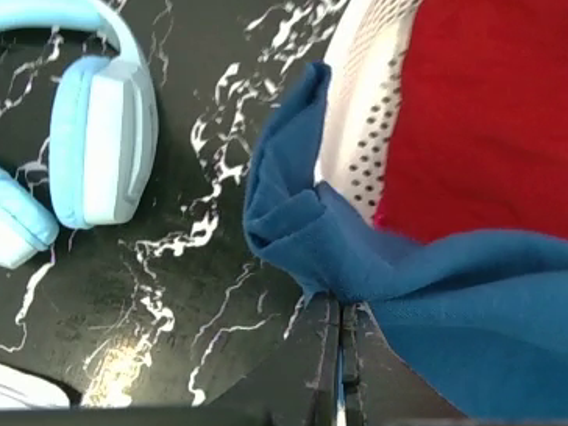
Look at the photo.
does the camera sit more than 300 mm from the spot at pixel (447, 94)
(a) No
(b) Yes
b
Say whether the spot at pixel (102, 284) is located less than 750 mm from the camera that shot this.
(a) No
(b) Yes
b
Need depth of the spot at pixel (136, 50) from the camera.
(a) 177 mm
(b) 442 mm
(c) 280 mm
b
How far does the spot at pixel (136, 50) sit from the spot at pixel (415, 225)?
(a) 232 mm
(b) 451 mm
a
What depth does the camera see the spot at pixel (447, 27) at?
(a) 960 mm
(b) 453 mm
b
